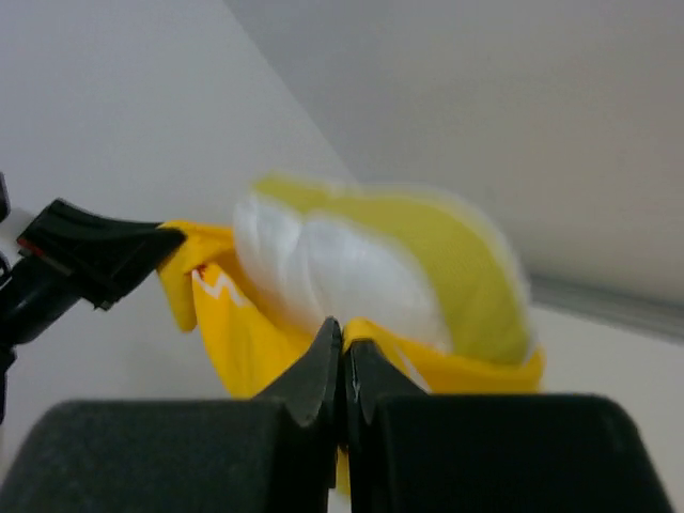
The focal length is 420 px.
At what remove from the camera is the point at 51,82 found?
0.646 metres

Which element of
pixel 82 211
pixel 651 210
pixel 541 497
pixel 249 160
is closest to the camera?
pixel 541 497

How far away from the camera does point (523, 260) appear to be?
0.811 meters

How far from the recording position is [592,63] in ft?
1.493

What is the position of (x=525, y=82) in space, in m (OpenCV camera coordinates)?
(0.225, -0.223, 0.526)

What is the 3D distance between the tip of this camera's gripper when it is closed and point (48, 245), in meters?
0.332

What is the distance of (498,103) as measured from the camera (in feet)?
1.894

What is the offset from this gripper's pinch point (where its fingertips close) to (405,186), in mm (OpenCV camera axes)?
(126, -178, 747)

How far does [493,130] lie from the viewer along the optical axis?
61.9 cm

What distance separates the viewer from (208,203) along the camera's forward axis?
32.61 inches

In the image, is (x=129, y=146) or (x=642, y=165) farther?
(x=129, y=146)

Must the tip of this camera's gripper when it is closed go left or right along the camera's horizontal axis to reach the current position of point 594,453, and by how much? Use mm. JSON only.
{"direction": "right", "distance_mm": 20}

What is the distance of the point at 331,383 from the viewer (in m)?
0.088

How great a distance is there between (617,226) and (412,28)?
1.326ft

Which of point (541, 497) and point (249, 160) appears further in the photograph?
point (249, 160)

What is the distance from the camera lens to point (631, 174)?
52.3 cm

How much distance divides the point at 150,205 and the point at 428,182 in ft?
1.728

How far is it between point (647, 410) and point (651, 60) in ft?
1.508

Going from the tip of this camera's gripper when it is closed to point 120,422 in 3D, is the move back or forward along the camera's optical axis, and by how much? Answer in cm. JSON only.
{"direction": "back", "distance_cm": 11.6}

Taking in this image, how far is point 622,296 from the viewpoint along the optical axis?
0.701m

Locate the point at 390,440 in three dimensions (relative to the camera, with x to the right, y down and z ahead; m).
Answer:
(0.003, 0.014, 0.033)

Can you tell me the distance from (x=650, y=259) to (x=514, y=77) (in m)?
0.330

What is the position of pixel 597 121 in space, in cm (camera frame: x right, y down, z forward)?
(30.2, -16.6, 50.0)

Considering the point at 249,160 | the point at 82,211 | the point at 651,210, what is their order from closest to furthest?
1. the point at 82,211
2. the point at 651,210
3. the point at 249,160

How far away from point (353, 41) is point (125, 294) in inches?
20.44

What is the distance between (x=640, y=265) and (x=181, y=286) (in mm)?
639

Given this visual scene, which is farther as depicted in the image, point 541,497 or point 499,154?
point 499,154
